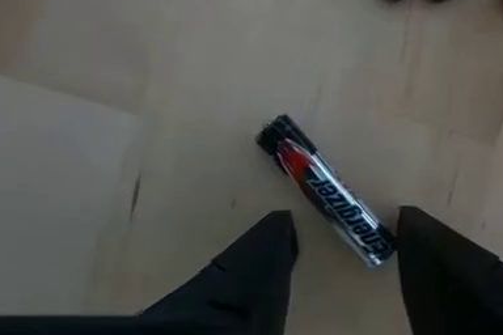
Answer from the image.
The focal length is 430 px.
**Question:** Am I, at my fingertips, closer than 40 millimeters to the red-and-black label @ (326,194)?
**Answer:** yes

